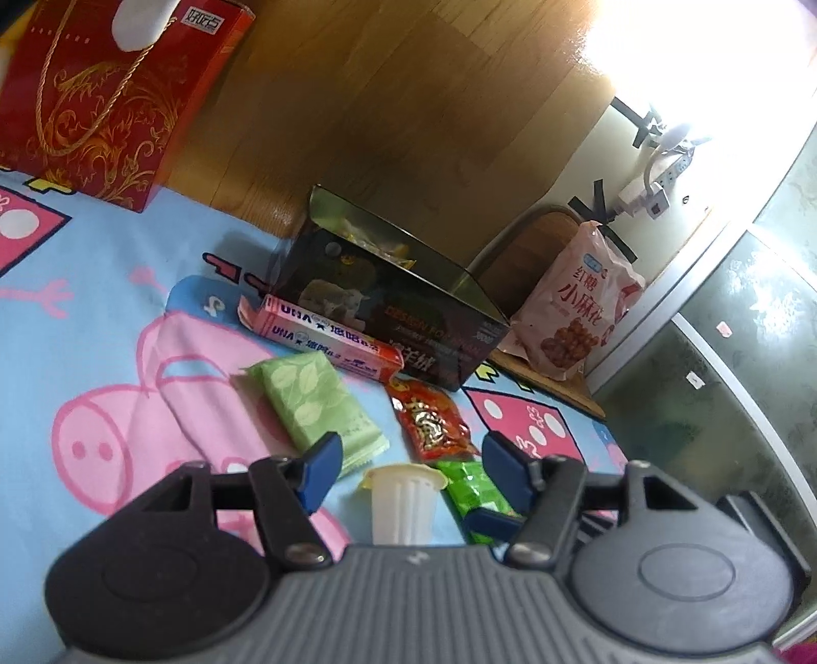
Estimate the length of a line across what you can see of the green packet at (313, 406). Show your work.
True span ~ 7.9 cm
Edges: (278, 358), (358, 466)
Span in the image = sqrt((358 - 278)**2 + (466 - 358)**2) = 134 px
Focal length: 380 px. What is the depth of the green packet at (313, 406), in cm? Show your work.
Distance from the camera = focal length * true span / span in the image = 380 * 7.9 / 134 = 22.4 cm
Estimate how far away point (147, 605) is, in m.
0.038
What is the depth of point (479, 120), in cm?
38.0
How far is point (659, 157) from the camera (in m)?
0.455
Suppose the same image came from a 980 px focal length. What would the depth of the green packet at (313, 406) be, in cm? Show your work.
Distance from the camera = focal length * true span / span in the image = 980 * 7.9 / 134 = 57.8 cm
